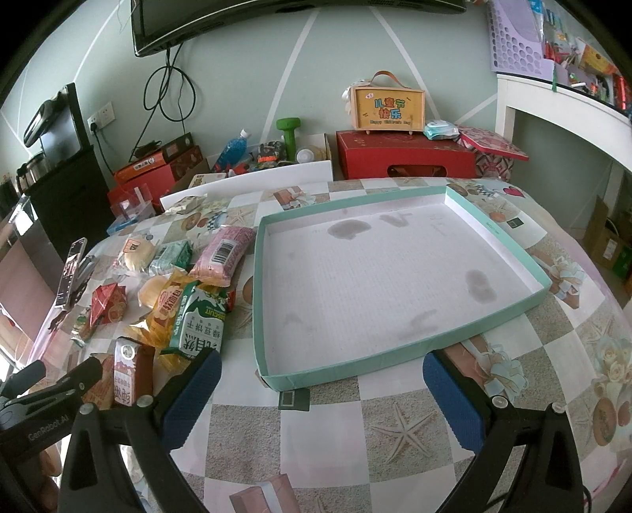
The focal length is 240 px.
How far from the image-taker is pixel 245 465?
0.135 metres

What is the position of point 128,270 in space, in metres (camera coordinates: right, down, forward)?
(-0.317, -0.013, 0.309)

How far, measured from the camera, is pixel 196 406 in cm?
7.7

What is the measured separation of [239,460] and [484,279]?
290 mm

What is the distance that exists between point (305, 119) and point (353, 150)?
0.283 meters

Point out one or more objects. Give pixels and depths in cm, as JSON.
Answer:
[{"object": "pink packet", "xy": [223, 255], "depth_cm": 27.0}, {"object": "green biscuit packet", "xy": [197, 320], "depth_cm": 19.0}, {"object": "shallow teal-rimmed tray", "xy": [496, 239], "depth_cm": 24.9}]

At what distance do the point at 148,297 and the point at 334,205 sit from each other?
270 mm

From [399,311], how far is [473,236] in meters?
0.171

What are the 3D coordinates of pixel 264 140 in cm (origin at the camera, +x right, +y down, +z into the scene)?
(-17.7, -44.1, 67.4)

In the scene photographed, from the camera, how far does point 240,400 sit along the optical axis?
17.5cm

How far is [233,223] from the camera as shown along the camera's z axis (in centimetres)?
37.4

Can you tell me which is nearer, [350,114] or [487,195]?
[487,195]

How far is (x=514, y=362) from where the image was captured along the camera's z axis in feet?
0.508

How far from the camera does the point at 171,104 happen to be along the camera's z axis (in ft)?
1.739

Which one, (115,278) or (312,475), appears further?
(115,278)

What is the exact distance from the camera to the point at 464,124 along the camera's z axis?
59.5 cm

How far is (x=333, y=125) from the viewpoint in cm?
64.2

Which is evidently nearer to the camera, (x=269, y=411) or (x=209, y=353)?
(x=209, y=353)
